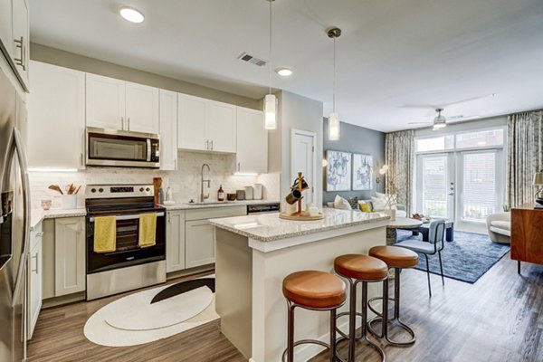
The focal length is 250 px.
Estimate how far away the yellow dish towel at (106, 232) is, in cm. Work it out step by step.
Edge pixels: (104, 216), (104, 252)
Actual size ≈ 38.9 cm
Size in pixels = 252 - 216 = 36 px
Depth = focal length · actual size / size in pixels = 250 · 38.9 / 36 = 270.1 cm
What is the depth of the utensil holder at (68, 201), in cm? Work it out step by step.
Edge pixels: (61, 201), (77, 201)
Actual size ≈ 17.9 cm
Size in pixels = 77 - 61 = 16 px
Depth = focal length · actual size / size in pixels = 250 · 17.9 / 16 = 279.7 cm
